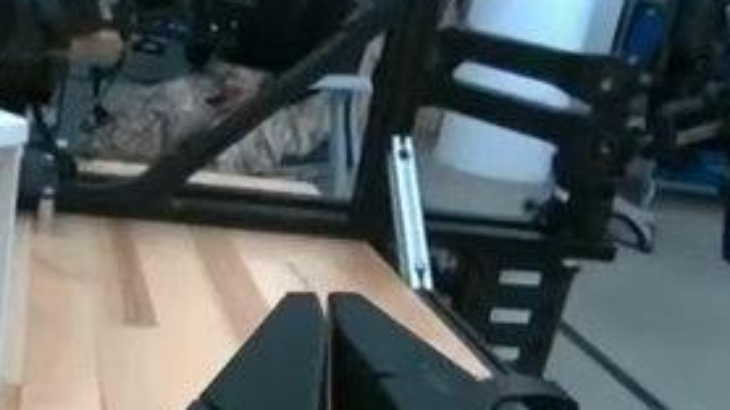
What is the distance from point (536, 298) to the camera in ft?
3.35

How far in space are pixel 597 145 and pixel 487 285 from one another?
0.638 feet

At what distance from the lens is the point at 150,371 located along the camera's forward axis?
543 mm

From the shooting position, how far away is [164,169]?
79.6 cm

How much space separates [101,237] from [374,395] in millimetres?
700

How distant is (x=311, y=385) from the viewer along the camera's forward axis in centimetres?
7.9

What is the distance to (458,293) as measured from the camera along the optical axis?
992 millimetres

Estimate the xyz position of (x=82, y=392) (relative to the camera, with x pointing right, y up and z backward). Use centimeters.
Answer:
(-17.2, -11.4, -50.1)

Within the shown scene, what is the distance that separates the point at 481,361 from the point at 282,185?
381mm

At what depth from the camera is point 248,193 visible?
876 mm

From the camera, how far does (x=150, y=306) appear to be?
2.082 feet

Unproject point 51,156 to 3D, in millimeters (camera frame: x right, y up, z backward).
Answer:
(-299, 46, -778)

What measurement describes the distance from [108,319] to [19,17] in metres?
0.24

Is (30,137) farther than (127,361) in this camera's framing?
Yes

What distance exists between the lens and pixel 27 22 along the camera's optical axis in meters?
0.63

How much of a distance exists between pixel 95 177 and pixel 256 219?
16.4 centimetres

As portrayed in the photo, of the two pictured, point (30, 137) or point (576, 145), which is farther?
point (576, 145)

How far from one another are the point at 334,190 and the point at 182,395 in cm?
45.9

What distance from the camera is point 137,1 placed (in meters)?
0.67

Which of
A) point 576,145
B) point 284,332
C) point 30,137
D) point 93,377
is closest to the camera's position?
point 284,332

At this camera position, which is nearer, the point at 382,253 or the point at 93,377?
the point at 93,377

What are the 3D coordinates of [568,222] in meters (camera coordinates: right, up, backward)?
(0.228, -0.019, -1.017)

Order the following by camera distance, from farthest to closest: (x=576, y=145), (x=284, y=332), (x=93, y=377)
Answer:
(x=576, y=145), (x=93, y=377), (x=284, y=332)
